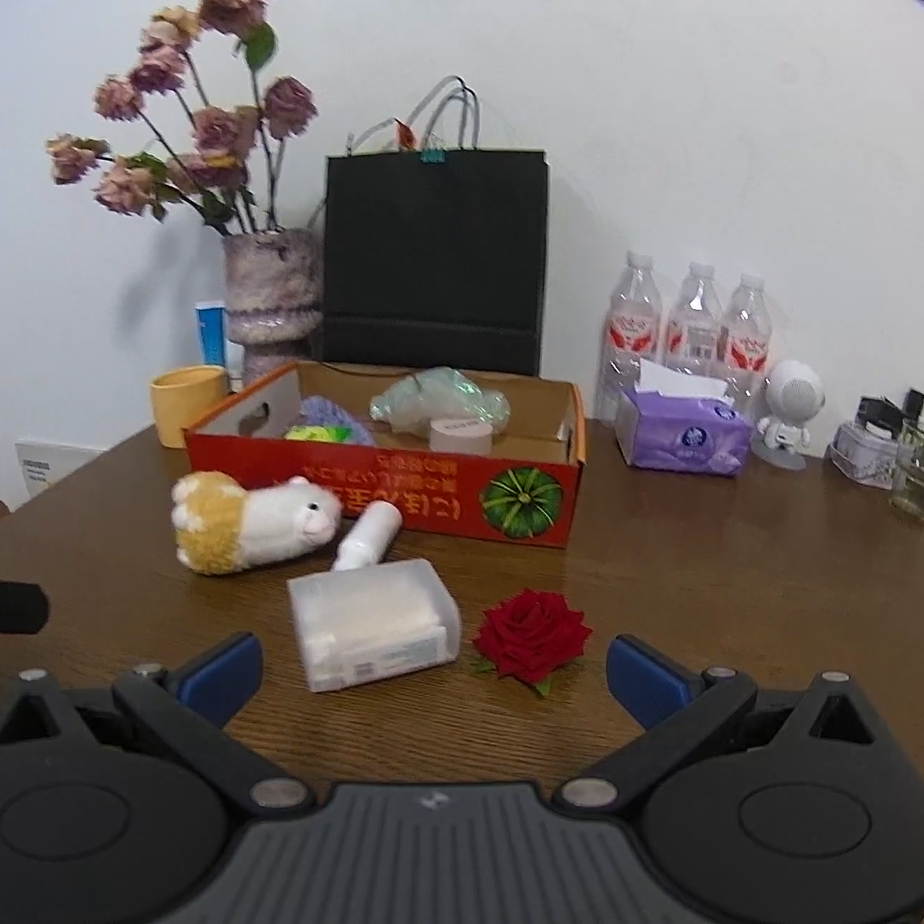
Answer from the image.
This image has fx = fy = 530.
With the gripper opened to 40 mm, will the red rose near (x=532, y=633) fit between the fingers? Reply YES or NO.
NO
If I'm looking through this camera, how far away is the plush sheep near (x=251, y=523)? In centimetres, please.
approx. 34.2 cm
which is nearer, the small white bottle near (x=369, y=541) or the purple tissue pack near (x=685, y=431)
the small white bottle
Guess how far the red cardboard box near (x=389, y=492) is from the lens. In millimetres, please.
approx. 400 mm
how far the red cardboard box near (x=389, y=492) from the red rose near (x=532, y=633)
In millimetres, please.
approx. 172 mm
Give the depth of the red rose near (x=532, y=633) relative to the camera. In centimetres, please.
approx. 27.5 cm
